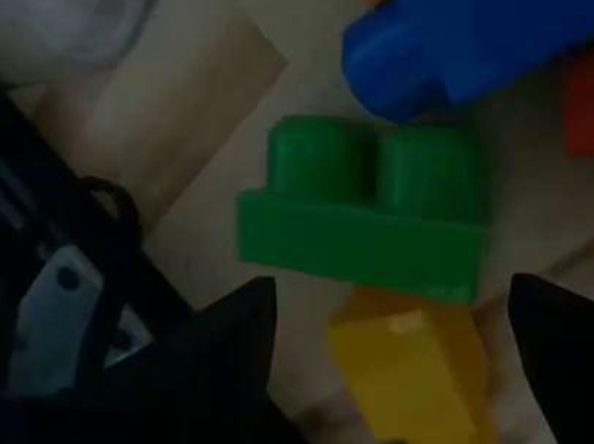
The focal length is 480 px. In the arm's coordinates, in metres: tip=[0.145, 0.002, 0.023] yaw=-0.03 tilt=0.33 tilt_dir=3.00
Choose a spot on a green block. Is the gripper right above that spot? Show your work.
Green block: at (366, 208)
Where the gripper would land: (409, 275)
Offset right in the picture ≈ -0.011 m
Offset up in the picture ≈ 0.016 m
Picture right, in the arm's axes = (cos(yaw), sin(yaw)) = (cos(-0.03), sin(-0.03)) = (1.000, -0.030)
Picture up, in the arm's axes = (-sin(yaw), cos(yaw)) = (0.030, 1.000)
Move = offset right × picture right + offset up × picture up = -0.011 × (1.000, -0.030) + 0.016 × (0.030, 1.000) = (-0.011, 0.016) m
New position = tip + move = (0.145, 0.002) + (-0.011, 0.016) = (0.134, 0.018) m
Distance to move = √((-0.011)² + 0.016²) = 0.019 m
Lined up (within 0.02 m)? 0.019 < 0.02, so yes
